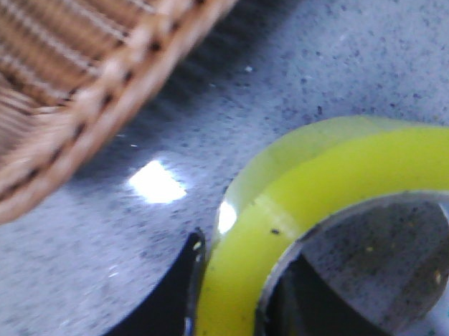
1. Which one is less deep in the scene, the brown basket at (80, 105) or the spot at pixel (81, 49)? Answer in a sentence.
Comparing the brown basket at (80, 105) and the spot at pixel (81, 49), the smaller distance from the camera belongs to the brown basket at (80, 105).
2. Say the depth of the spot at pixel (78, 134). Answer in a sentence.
Relative to the camera, the spot at pixel (78, 134) sits at a depth of 116 millimeters.
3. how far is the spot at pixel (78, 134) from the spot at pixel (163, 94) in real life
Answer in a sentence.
The distance from the spot at pixel (163, 94) to the spot at pixel (78, 134) is 73 millimeters.
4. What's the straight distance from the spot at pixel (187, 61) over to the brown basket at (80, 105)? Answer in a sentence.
A string stretched from the spot at pixel (187, 61) to the brown basket at (80, 105) would measure 79 millimeters.
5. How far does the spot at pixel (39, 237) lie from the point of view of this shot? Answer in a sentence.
From where the picture was taken, the spot at pixel (39, 237) is about 187 millimeters away.
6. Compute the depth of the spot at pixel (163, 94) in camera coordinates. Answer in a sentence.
The distance between the lens and the spot at pixel (163, 94) is 182 millimeters.
